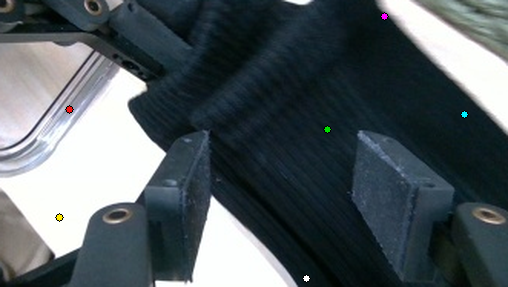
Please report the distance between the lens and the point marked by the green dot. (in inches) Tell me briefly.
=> The depth is 4.7 inches.
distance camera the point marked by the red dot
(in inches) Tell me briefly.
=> About 5.7 inches.
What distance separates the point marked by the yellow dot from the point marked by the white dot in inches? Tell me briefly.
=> Around 4.1 inches, point to point.
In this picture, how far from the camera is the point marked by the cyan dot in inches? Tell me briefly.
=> Close to 4.9 inches.
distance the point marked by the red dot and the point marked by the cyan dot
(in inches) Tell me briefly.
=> Just about 6.4 inches.
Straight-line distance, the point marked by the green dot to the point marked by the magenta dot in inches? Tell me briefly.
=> Around 2.2 inches.
